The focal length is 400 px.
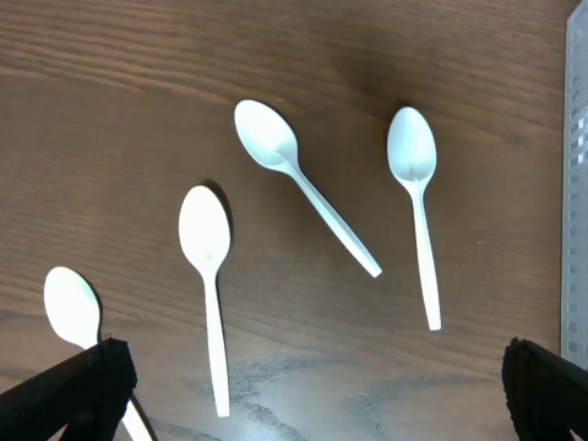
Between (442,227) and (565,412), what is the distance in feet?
0.796

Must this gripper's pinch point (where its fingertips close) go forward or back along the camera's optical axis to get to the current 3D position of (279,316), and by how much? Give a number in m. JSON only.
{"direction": "forward", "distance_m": 0.204}

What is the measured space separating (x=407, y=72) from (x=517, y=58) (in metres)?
0.094

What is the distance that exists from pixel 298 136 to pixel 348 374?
187 millimetres

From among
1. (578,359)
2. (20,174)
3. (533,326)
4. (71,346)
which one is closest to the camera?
(578,359)

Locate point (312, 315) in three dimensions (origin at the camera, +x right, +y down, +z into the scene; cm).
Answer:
(1.5, 7.1, 29.8)

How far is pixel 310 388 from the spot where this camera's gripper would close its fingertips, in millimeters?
214

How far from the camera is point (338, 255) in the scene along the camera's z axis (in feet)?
0.997

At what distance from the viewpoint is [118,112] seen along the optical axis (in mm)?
335

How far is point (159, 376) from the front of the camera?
298 mm

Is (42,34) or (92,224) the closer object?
(92,224)

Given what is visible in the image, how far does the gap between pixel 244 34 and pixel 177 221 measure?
168 mm

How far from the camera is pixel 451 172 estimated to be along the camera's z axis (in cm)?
30.9

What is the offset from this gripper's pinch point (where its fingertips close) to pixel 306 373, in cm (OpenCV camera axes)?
(0.6, 7.8, 19.7)

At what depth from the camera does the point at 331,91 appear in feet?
1.071

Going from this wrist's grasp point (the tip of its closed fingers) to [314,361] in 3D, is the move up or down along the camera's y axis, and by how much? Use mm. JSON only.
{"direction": "down", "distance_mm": 70}

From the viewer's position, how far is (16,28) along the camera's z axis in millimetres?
355

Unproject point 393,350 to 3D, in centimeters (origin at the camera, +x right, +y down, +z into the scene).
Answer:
(7.4, 9.6, 29.0)

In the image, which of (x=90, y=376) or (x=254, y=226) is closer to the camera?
(x=90, y=376)

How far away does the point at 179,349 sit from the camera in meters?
0.300

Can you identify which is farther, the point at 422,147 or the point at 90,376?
the point at 422,147

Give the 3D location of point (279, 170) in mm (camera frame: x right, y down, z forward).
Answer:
(-11, -39, 312)

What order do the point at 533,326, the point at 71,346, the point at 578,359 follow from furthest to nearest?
the point at 71,346
the point at 533,326
the point at 578,359

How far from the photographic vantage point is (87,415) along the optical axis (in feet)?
0.275

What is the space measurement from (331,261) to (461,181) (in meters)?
0.120

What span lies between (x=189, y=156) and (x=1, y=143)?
0.158m

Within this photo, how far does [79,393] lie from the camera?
0.078 meters
